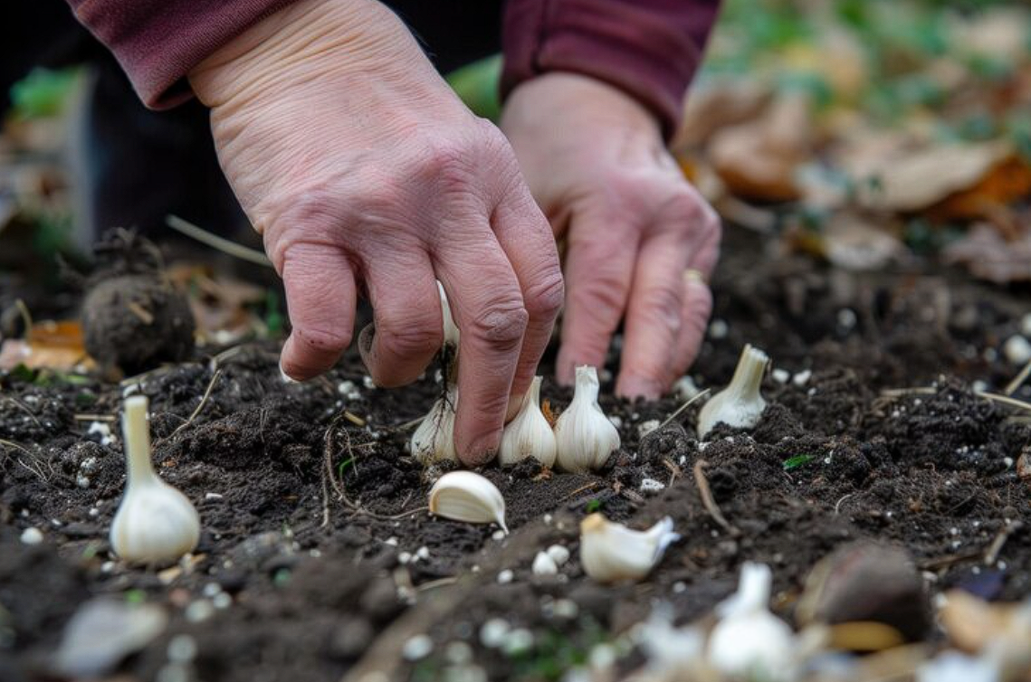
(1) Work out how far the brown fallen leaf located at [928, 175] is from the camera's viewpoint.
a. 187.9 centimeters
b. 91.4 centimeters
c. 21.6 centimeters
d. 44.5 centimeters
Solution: b. 91.4 centimeters
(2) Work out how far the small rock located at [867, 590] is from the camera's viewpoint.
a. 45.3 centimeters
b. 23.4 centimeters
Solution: a. 45.3 centimeters
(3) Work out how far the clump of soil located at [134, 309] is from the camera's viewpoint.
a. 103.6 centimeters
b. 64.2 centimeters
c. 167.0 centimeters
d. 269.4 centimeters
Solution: b. 64.2 centimeters
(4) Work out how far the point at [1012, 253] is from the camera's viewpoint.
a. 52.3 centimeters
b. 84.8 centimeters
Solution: b. 84.8 centimeters
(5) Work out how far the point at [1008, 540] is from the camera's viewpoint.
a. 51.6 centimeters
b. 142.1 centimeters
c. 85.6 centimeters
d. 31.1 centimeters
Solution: a. 51.6 centimeters
